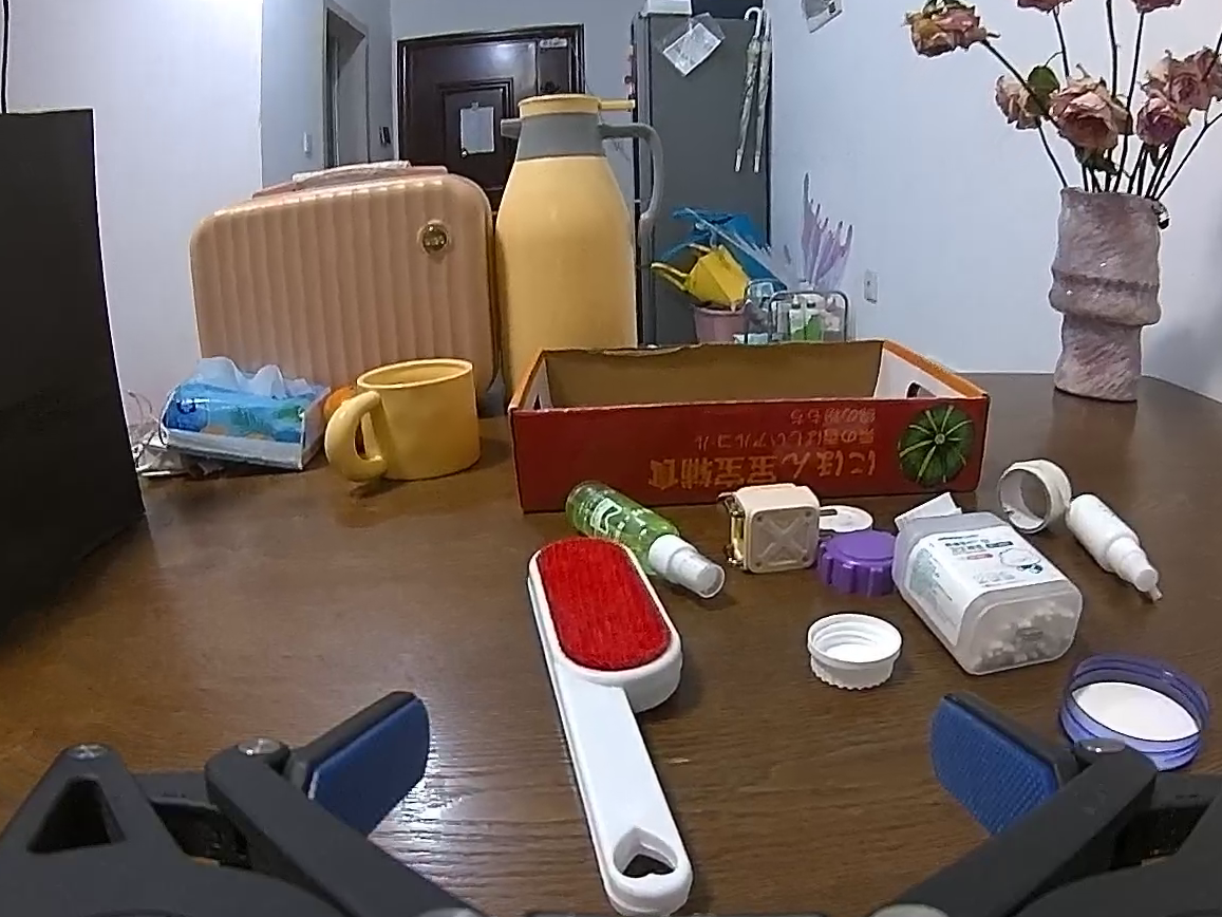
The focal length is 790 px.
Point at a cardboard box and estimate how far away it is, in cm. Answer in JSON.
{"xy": [676, 427], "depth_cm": 50.1}
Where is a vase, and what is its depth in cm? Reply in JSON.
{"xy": [1105, 294], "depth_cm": 75.9}
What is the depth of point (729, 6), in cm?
290.9
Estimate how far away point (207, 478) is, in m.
0.60
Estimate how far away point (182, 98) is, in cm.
223.3
